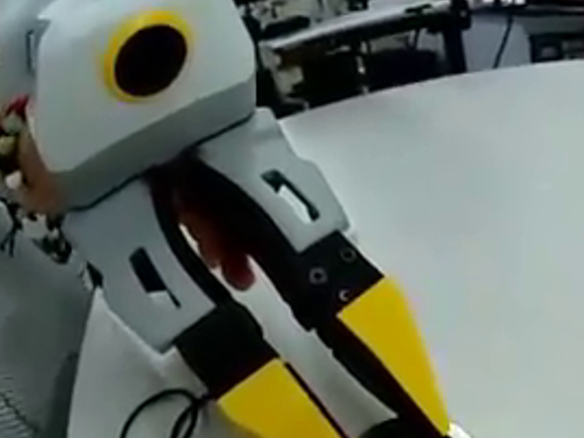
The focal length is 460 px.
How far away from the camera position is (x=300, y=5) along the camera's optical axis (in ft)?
14.552

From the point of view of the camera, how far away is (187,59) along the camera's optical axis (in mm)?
118

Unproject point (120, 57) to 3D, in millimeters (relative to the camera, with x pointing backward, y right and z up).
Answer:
(-107, -45, 42)

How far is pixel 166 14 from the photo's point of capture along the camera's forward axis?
0.109m

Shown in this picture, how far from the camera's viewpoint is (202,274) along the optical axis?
14.0 cm

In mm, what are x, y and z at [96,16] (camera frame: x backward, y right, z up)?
(-100, -51, 52)

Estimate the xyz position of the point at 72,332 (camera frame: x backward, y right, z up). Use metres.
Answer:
(-0.290, -0.158, -0.069)

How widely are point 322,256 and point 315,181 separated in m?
0.029

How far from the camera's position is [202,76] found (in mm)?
123

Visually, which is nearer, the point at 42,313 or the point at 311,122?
the point at 42,313

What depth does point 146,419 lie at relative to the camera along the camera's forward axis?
0.626 ft

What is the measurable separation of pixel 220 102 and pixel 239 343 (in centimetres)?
7.0

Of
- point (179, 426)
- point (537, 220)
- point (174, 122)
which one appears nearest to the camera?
point (174, 122)

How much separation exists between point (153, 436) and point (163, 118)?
0.135 m

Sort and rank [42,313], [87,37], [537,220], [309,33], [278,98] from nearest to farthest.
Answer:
[87,37], [537,220], [42,313], [309,33], [278,98]

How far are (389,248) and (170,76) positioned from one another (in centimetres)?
17.2

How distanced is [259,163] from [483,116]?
0.358m

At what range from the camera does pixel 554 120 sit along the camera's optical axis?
389 millimetres

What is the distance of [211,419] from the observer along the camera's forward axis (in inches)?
7.06

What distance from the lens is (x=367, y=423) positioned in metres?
0.153

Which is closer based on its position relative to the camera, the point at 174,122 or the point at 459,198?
the point at 174,122

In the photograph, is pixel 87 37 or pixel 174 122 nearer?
pixel 87 37
